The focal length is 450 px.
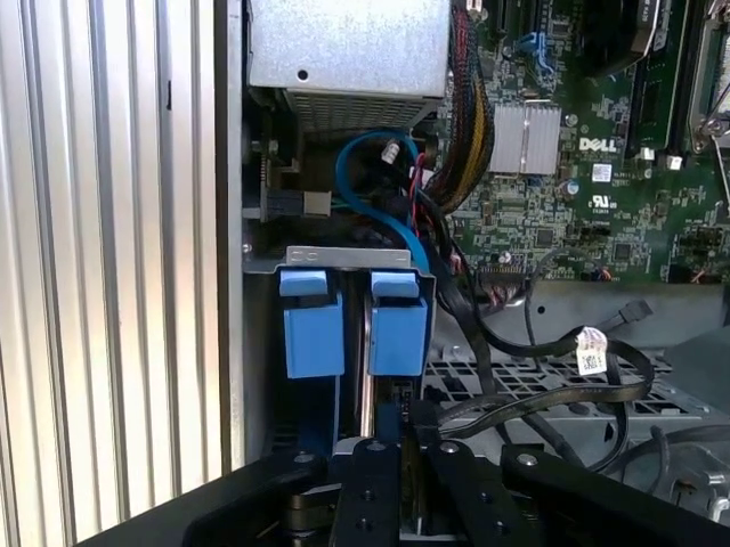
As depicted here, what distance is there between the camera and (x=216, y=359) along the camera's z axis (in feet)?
1.070

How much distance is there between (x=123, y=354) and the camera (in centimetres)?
31.9

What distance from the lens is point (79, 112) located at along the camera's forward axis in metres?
0.289

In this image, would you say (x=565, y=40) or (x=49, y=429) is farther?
(x=49, y=429)

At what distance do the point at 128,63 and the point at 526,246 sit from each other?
0.942 feet

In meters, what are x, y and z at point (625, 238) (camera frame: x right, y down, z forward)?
(0.180, -0.028, 0.310)

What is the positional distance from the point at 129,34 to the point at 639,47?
0.975 ft

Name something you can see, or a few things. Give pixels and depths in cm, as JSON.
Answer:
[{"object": "disk", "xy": [368, 377], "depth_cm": 17.2}]

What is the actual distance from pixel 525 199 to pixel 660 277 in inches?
4.65

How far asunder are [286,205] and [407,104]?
5.7 centimetres

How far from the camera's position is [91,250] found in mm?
304

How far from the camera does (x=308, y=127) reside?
200 mm

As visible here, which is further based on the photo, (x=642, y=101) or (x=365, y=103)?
(x=642, y=101)

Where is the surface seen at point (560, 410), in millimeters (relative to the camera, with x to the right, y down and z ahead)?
(109, 74, 250)

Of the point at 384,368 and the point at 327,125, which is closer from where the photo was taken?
the point at 384,368

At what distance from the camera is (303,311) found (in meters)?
0.161

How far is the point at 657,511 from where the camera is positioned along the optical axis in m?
0.085

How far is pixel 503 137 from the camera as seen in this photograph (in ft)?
0.923
